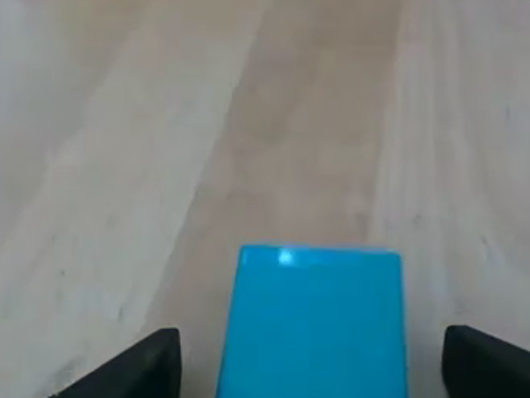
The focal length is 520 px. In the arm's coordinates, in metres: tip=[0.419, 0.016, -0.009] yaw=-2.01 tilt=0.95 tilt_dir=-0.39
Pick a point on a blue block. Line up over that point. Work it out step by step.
Blue block: at (306, 384)
Going straight down, the gripper lands at: (310, 344)
Gap right in the picture ≈ -0.001 m
Gap up in the picture ≈ -0.015 m
Picture right, in the arm's axes = (cos(yaw), sin(yaw)) = (cos(-2.01), sin(-2.01)) = (-0.425, -0.905)
Picture up, in the arm's axes = (-sin(yaw), cos(yaw)) = (0.905, -0.425)
Move = gap right * picture right + gap up * picture up = -0.001 * (-0.425, -0.905) + (-0.015) * (0.905, -0.425) = (-0.013, 0.007) m
Target = tip + move = (0.419, 0.016) + (-0.013, 0.007) = (0.406, 0.023) m
Distance to move = sqrt((-0.013)^2 + 0.007^2) = 0.015 m
Lined up already (within 0.02 m)? 0.015 < 0.02, so yes
